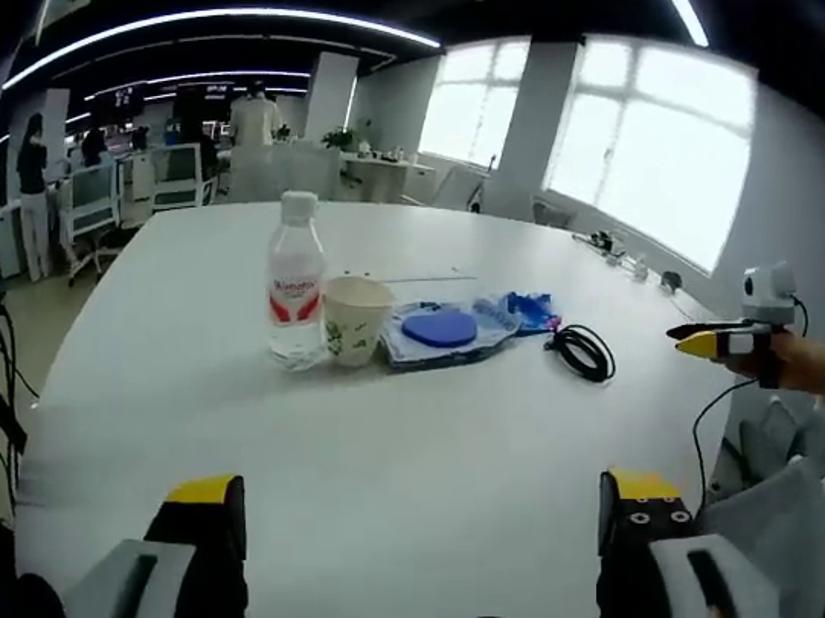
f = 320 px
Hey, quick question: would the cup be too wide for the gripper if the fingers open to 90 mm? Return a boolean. false
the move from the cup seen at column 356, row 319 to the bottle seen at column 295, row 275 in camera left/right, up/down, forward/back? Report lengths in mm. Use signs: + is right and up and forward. -44, 35, -48
